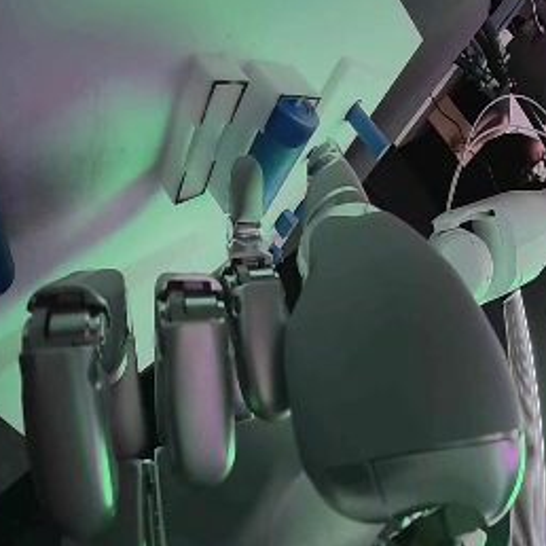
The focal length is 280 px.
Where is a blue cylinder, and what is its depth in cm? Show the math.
Location: (290, 123)
Endpoints: (257, 136), (296, 159)
Apparent size = √((296 - 257)² + (159 - 136)²) = 45 px
True size ≈ 2.1 cm
Distance from the camera = focal length · true size / apparent size = 280 · 2.1 / 45 = 13.1 cm
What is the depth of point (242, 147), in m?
0.130
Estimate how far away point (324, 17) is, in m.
0.131
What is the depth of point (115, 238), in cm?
12.3
